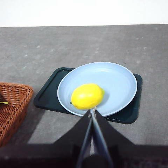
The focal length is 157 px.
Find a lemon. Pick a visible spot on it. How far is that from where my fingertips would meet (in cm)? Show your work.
Where the fingertips would meet: at (93, 121), depth ≈ 12.3 cm
Lemon: at (86, 97), depth ≈ 33.6 cm
Forward = object depth - fingertip depth = 33.6 - 12.3 = 21.3 cm
Right of the fingertips ≈ -1.3 cm
Down from the fingertips ≈ -0.1 cm
Straight-line distance = √(forward² + right² + down²) = √(21.3² + (-1.3)² + (-0.1)²) = 21.3 cm
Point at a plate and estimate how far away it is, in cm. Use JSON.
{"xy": [117, 82], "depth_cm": 41.7}
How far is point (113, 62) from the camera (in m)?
0.51
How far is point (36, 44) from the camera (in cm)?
68.0
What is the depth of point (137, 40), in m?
0.59
